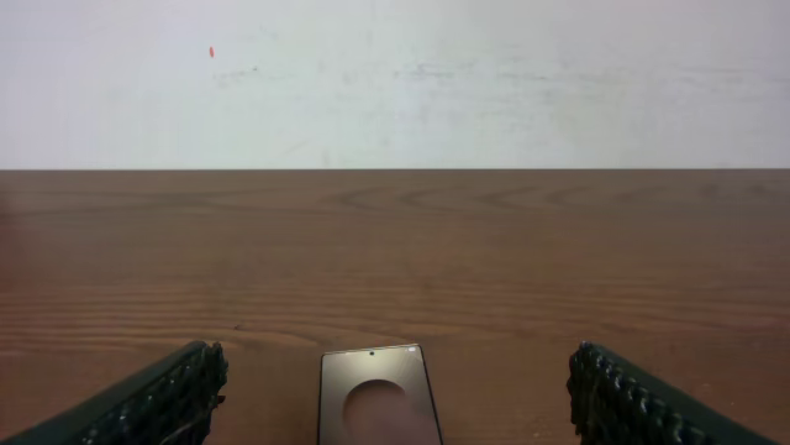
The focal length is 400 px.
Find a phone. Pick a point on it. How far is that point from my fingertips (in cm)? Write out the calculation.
Where the fingertips would meet: at (394, 365), depth ~ 9.5 cm
Phone: at (377, 408), depth ~ 26.5 cm
Ahead = object depth - fingertip depth = 26.5 - 9.5 = 17.0 cm
Right of the fingertips ~ -1.3 cm
Down from the fingertips ~ 8.9 cm
Total distance = sqrt(ahead**2 + right**2 + down**2) = sqrt(17.0**2 + (-1.3)**2 + 8.9**2) = 19.2 cm
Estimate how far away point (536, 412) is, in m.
0.27
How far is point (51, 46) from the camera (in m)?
0.50
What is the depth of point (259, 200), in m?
0.52
